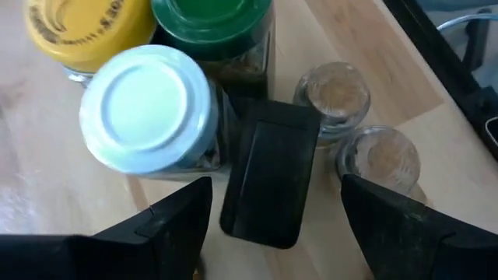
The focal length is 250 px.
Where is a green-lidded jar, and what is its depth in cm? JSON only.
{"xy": [211, 23], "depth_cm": 8.6}
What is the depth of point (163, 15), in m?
0.09
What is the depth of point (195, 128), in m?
0.08
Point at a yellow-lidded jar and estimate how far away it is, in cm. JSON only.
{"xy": [85, 30], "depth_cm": 8.8}
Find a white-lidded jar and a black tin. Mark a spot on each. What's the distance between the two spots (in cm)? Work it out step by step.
White-lidded jar: at (147, 110), depth ≈ 8.1 cm
Black tin: at (268, 175), depth ≈ 9.6 cm
Offset in the image plane ≈ 4.6 cm
Depth offset = 9.6 − 8.1 = 1.5 cm
Distance = √(offset in the image plane² + depth offset²) = √(4.6² + 1.5²) = 4.8 cm
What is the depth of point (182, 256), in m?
0.07
